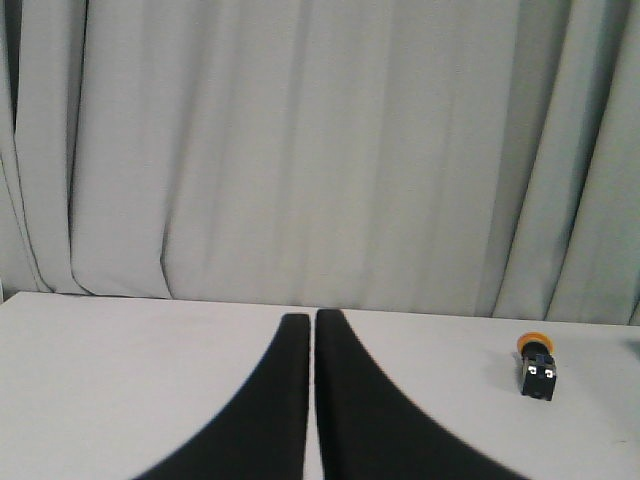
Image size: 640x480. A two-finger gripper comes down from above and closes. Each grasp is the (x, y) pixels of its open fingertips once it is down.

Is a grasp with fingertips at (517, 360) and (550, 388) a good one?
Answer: No

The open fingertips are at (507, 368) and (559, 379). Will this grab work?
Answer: Yes

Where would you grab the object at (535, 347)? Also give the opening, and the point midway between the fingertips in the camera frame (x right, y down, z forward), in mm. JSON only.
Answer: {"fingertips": [[508, 363], [559, 383]], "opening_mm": 55, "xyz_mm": [240, 176, 558]}

